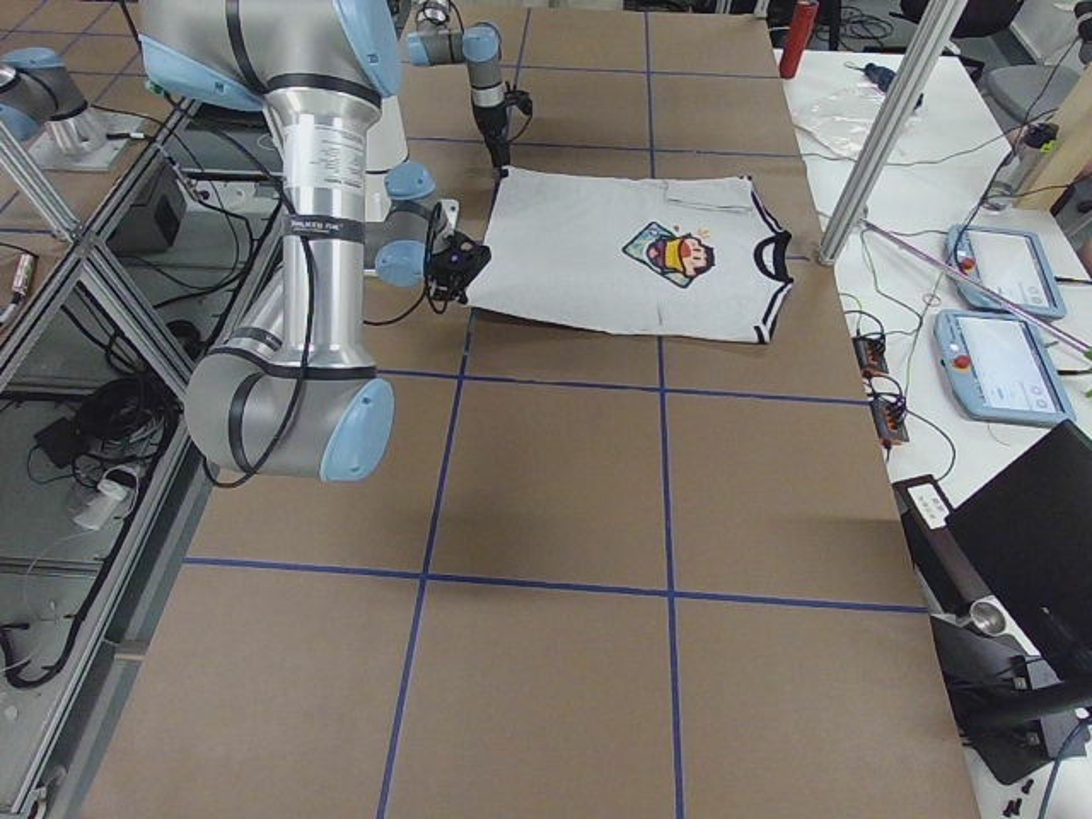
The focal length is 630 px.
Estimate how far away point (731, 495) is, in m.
1.105
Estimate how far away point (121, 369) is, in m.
2.098
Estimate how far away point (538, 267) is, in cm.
141.9
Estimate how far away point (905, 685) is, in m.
0.929
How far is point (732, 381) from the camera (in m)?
1.252
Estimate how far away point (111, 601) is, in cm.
173.2
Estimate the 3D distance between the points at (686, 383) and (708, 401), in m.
0.059
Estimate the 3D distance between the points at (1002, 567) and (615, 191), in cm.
112.5
